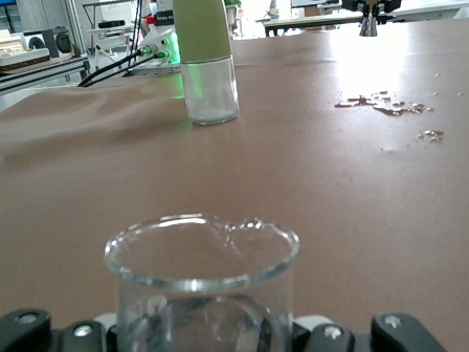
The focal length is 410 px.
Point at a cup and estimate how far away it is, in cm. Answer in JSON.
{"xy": [205, 324], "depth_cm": 10.6}
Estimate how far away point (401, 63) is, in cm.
80.9
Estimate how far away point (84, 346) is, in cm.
10.8
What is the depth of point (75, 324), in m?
0.117
